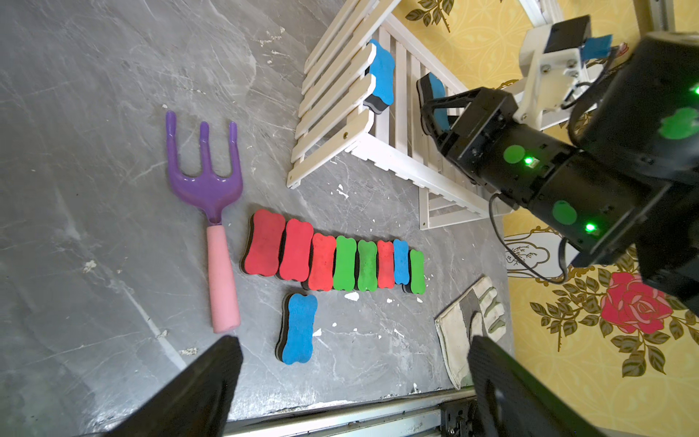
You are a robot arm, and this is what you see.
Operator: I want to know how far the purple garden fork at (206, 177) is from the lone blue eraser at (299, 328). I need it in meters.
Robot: 0.194
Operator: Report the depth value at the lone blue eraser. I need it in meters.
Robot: 0.290
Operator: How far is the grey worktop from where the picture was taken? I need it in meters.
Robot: 0.232
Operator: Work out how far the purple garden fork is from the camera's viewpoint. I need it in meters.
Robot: 0.273
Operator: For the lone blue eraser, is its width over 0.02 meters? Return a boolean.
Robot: True
